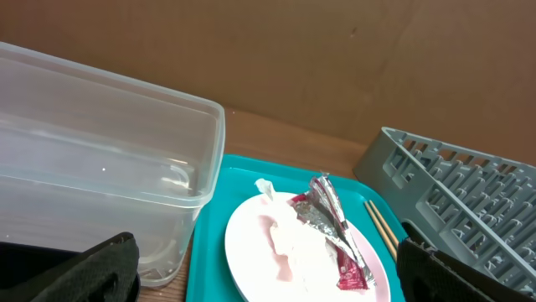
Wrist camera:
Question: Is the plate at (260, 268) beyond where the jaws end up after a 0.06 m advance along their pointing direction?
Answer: Yes.

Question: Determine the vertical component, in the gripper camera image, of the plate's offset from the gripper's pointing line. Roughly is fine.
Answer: Move 0.15 m down.

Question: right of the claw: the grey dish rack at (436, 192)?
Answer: Yes.

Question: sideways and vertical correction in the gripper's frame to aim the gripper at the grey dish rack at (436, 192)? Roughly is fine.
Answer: Move 0.23 m right and 0.14 m down.

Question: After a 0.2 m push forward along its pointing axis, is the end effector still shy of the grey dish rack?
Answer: Yes.

